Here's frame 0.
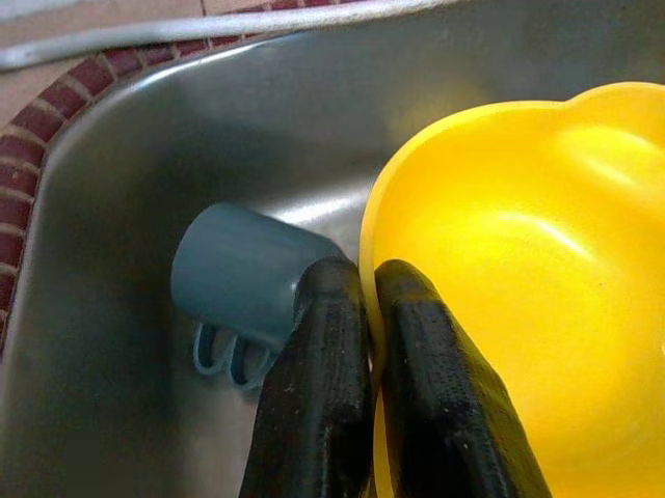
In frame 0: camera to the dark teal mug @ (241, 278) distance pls 24.2 cm
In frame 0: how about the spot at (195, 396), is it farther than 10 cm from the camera yes
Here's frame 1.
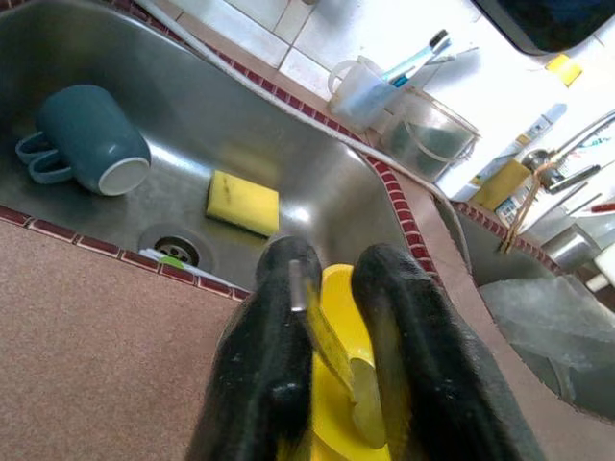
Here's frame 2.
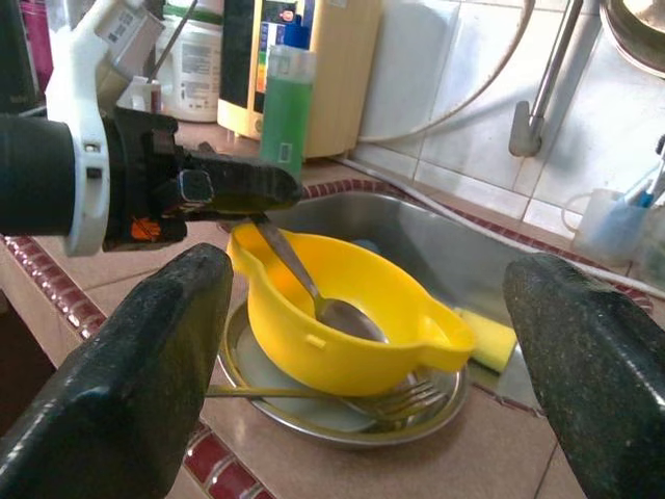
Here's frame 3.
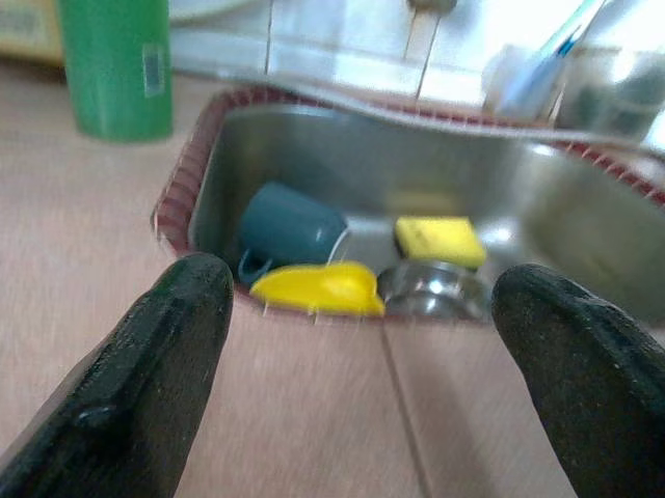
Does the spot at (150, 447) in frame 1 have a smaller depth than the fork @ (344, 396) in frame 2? yes
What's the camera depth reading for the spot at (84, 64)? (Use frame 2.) 16.4 cm
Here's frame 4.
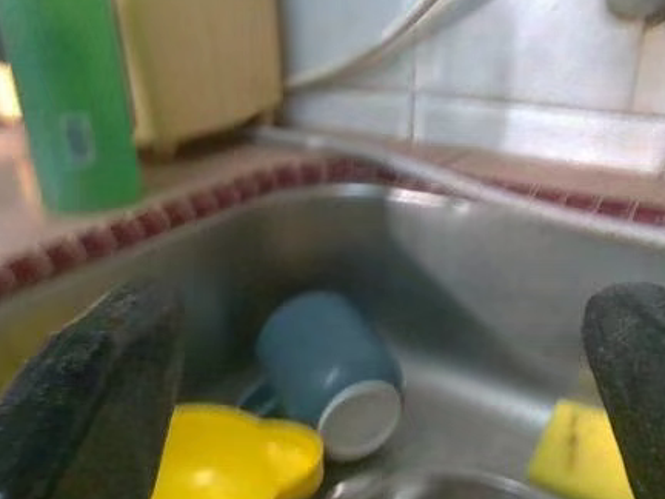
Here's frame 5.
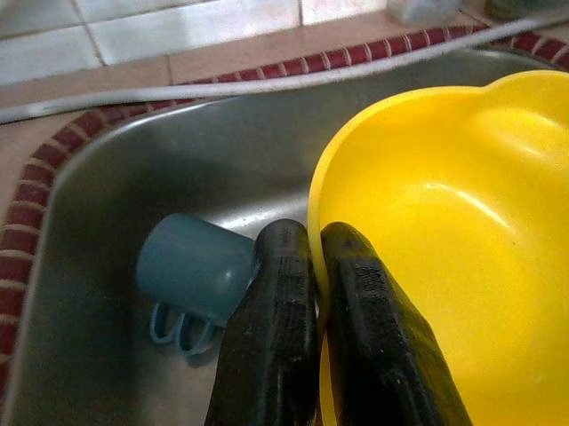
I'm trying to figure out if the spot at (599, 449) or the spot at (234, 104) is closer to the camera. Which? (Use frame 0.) the spot at (599, 449)
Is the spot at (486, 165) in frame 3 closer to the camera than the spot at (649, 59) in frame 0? no
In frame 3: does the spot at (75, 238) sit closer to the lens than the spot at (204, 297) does no
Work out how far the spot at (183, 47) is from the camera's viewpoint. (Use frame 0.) 23.3 cm
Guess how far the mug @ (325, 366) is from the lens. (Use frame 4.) 37.9 cm
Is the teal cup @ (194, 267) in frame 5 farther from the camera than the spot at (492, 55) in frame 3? no
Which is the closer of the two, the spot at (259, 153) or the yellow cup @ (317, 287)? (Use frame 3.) the yellow cup @ (317, 287)
